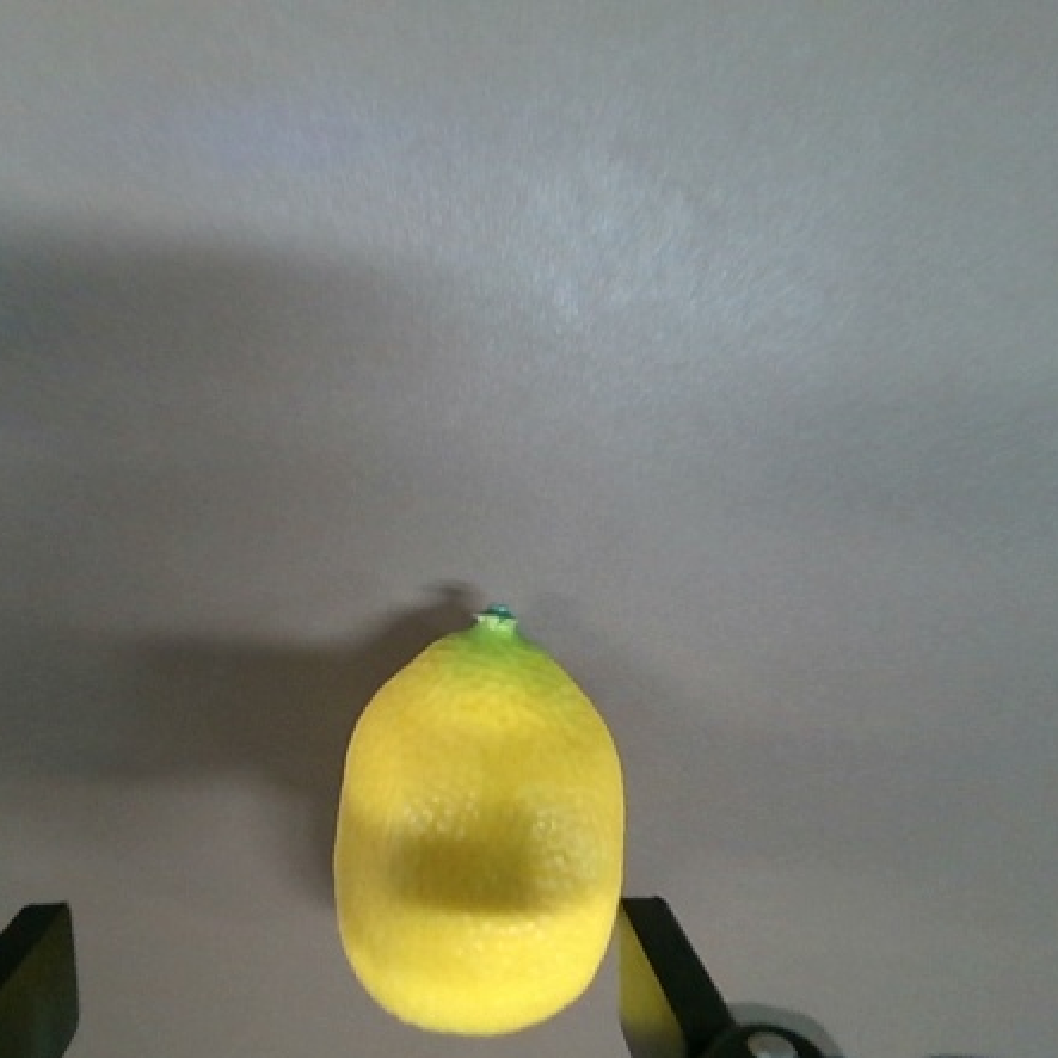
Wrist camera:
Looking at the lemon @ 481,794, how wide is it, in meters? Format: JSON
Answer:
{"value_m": 0.057}
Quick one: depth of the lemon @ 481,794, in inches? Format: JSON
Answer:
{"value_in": 6.9}
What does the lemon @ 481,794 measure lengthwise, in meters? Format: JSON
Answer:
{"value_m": 0.085}
